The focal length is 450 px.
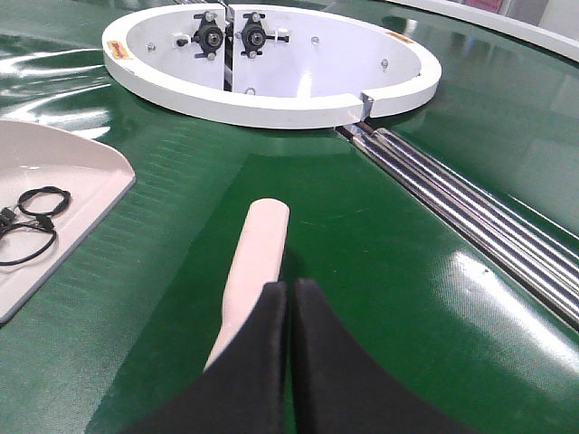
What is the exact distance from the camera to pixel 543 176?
2.106 feet

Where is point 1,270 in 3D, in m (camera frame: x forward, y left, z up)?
(0.384, 0.246, -0.059)

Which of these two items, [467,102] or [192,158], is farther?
[467,102]

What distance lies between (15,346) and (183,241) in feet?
0.530

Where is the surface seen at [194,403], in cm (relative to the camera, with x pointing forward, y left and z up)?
(6.6, 1.4, -2.9)

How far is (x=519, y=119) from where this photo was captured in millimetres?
808

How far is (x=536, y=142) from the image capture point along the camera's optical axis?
73.5 cm

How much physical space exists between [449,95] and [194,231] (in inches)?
24.50

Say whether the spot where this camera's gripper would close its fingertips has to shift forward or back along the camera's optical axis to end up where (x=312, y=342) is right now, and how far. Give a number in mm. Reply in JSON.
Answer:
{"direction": "back", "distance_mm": 35}

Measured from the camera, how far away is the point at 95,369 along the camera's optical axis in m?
0.325

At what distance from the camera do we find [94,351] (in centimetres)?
33.6

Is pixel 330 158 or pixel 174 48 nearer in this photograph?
pixel 330 158

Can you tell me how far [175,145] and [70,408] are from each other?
359 millimetres

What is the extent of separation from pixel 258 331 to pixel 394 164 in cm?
55.7

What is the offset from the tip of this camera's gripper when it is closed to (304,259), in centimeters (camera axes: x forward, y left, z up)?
(32.3, -1.4, -2.8)

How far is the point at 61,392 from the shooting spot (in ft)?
1.011

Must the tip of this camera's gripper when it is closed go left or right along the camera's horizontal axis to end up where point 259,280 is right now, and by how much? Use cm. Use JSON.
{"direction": "left", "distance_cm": 2.3}

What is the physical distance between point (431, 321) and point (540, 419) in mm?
104

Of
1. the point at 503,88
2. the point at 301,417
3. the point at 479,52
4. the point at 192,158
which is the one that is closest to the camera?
the point at 301,417

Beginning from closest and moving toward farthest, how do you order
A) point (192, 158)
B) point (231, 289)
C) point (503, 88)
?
point (231, 289) → point (192, 158) → point (503, 88)

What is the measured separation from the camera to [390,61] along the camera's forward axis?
3.341 feet

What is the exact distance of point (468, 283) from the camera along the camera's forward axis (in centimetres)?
44.1

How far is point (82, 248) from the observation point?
42.2 centimetres

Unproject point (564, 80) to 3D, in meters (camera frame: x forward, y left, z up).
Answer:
(1.029, -0.624, 0.276)

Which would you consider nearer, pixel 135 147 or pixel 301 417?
pixel 301 417

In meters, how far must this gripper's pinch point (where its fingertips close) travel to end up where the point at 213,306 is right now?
0.277

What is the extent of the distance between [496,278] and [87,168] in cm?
45.7
